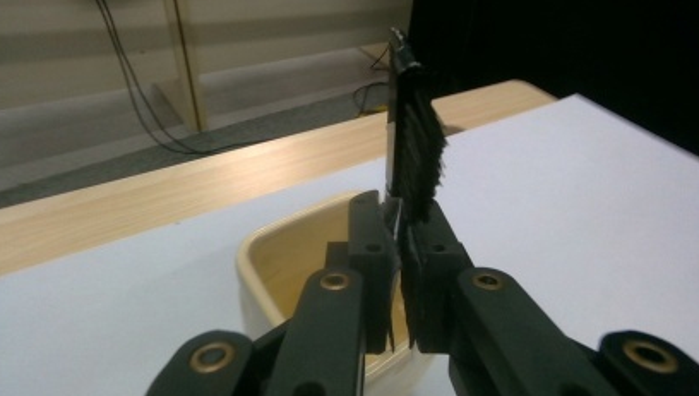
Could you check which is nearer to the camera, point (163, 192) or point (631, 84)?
Point (163, 192)
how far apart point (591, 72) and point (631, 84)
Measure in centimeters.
Approx. 11.1 cm
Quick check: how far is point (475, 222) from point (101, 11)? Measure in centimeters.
Approx. 120.2 cm
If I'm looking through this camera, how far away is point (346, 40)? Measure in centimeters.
Approx. 163.5 cm
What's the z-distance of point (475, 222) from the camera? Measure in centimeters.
Approx. 34.4 cm
